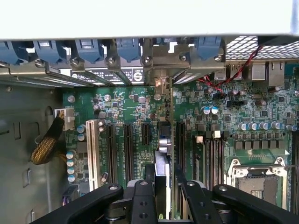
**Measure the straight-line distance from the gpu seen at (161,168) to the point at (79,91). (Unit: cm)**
13.8 centimetres.

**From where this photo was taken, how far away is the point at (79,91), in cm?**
21.3 centimetres.

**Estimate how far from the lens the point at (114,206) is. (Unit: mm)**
94 millimetres.

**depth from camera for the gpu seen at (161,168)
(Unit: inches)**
5.1 inches.

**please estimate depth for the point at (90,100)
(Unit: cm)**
21.4 centimetres.

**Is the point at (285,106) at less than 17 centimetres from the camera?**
No.

